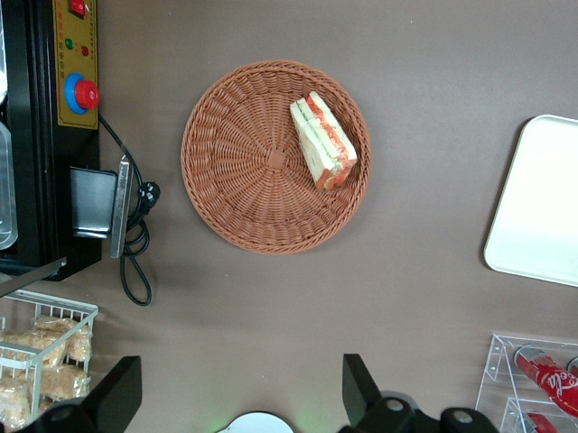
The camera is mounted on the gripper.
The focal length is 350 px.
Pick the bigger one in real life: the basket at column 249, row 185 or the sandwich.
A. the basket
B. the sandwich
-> A.
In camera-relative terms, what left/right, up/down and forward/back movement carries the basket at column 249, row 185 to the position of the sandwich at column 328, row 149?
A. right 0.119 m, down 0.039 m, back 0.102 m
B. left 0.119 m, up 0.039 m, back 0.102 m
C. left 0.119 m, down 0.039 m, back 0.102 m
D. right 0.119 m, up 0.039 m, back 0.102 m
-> D.
